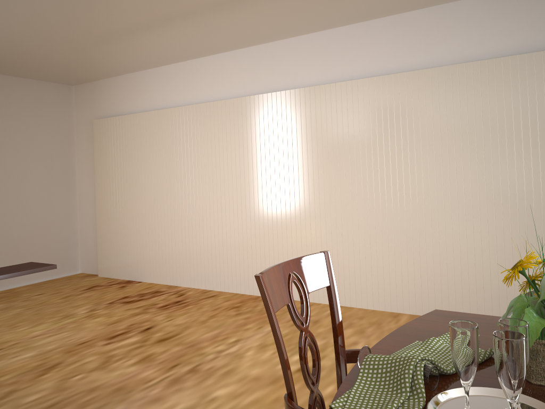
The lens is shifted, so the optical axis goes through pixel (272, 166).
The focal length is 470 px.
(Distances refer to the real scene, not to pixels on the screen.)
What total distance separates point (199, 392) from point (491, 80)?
9.45ft

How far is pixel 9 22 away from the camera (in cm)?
371

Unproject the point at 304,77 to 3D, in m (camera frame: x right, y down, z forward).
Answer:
(0.29, -0.83, 4.37)

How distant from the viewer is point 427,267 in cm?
371

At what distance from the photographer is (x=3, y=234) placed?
5.35 metres

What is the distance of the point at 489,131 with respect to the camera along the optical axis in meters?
3.46

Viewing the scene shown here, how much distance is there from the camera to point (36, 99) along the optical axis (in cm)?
576

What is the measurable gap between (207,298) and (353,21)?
2890 millimetres

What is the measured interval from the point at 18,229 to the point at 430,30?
492 centimetres

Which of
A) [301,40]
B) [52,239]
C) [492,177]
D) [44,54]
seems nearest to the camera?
[492,177]

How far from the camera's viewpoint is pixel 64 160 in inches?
238

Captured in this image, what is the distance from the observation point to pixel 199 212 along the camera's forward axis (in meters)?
4.96

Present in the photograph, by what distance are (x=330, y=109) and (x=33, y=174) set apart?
3775 millimetres

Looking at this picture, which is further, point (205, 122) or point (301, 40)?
point (205, 122)

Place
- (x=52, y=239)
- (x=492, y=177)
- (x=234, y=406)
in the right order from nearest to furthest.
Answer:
(x=234, y=406) → (x=492, y=177) → (x=52, y=239)

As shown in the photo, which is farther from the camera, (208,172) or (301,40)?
(208,172)

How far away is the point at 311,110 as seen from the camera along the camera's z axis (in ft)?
13.9

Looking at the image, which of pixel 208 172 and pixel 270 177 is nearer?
pixel 270 177

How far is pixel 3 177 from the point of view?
539 cm

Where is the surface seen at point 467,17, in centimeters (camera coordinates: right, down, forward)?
(149, -115, 361)

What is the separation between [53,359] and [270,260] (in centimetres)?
202

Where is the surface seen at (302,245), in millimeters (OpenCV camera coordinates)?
(275, 717, 4307)

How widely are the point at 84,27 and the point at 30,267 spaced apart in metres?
2.52
